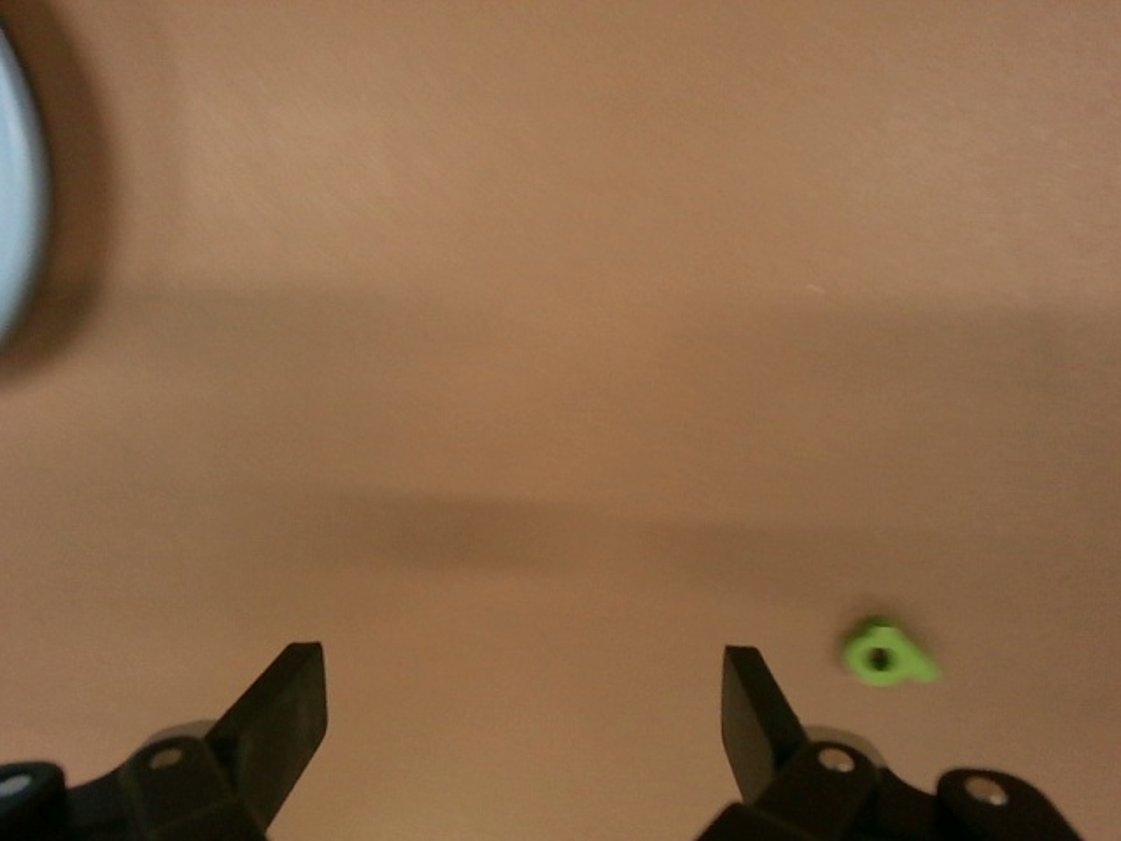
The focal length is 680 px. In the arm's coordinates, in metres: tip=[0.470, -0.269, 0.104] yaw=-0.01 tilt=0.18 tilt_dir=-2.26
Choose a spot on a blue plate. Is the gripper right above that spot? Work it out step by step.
Blue plate: at (25, 228)
Where the gripper would land: (571, 520)
Offset right in the image ≈ -0.191 m
Offset up in the image ≈ 0.116 m
Image right, in the arm's axes = (cos(yaw), sin(yaw)) = (cos(-0.01), sin(-0.01)) = (1.000, -0.010)
Image up, in the arm's axes = (-sin(yaw), cos(yaw)) = (0.010, 1.000)
Move = offset right × image right + offset up × image up = -0.191 × (1.000, -0.010) + 0.116 × (0.010, 1.000) = (-0.190, 0.118) m
New position = tip + move = (0.470, -0.269) + (-0.190, 0.118) = (0.280, -0.151) m
Distance to move = √((-0.190)² + 0.118²) = 0.224 m
Lined up (within 0.02 m)? 0.224 ≥ 0.02, so no
